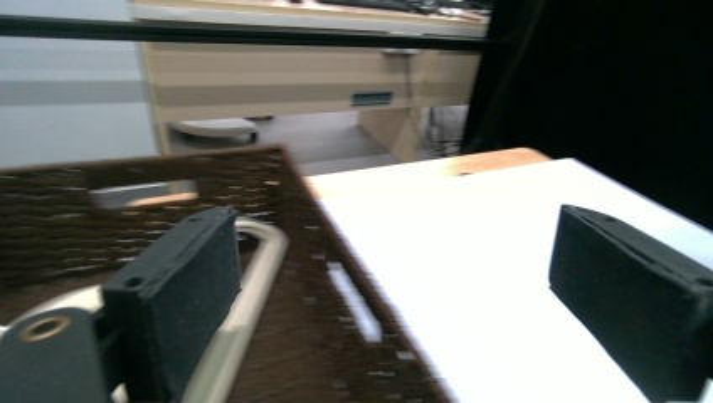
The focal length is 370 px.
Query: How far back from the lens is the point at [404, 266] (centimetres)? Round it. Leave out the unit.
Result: 42
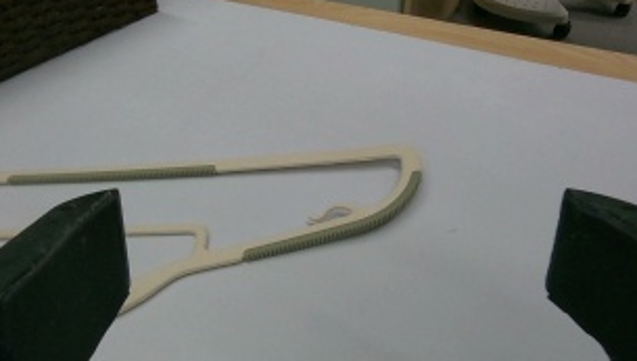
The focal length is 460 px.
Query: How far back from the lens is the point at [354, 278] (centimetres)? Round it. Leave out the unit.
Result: 24
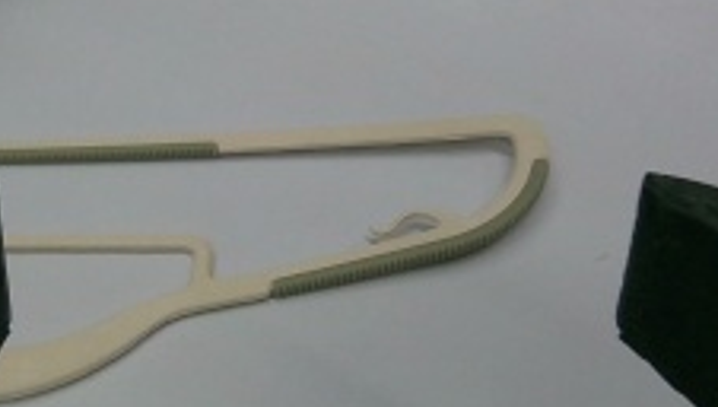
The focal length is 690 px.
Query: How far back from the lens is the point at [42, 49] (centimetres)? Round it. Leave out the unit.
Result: 35
